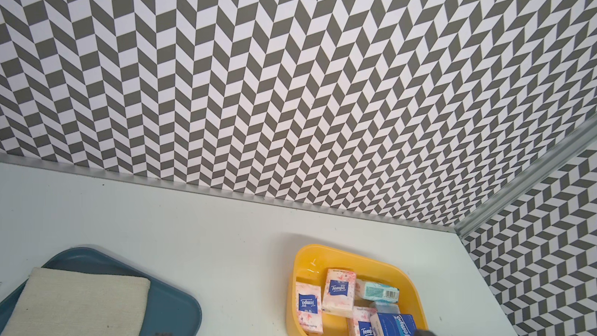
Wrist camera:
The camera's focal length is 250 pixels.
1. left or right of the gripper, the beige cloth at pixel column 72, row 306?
Left.
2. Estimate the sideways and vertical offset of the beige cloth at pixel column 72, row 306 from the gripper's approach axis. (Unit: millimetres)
Left 269 millimetres, then down 187 millimetres.
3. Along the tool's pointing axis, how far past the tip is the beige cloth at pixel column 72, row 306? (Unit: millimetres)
165 millimetres.
